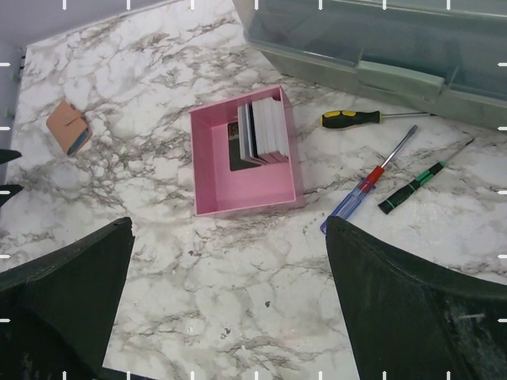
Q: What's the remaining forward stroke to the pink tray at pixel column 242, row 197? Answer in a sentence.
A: The forward offset of the pink tray at pixel column 242, row 197 from the gripper's fingertips along the tool axis is 244mm.
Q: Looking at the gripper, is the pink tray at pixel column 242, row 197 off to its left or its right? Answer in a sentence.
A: Relative to the end effector, the pink tray at pixel column 242, row 197 falls on the right.
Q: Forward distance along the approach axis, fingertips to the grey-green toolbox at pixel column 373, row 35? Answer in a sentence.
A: The grey-green toolbox at pixel column 373, row 35 lies ahead of the gripper tips, along the gripper axis, by 242mm.
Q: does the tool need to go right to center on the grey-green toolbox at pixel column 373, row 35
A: Yes.
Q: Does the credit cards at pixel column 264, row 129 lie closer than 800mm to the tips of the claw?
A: Yes.
